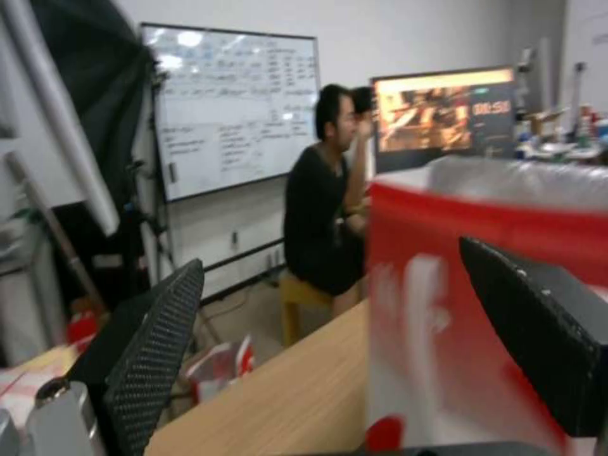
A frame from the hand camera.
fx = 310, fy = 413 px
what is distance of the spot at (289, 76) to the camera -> Roughly 2.7m
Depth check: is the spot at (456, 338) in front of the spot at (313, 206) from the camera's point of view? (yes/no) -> Yes
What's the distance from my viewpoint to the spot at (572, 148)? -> Roughly 2.1m
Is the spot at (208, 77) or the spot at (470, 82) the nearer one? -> The spot at (470, 82)
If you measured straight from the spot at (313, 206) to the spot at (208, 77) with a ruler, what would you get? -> Roughly 1.2m
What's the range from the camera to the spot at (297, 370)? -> Roughly 0.6m
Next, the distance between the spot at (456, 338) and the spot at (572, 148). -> Roughly 2.6m
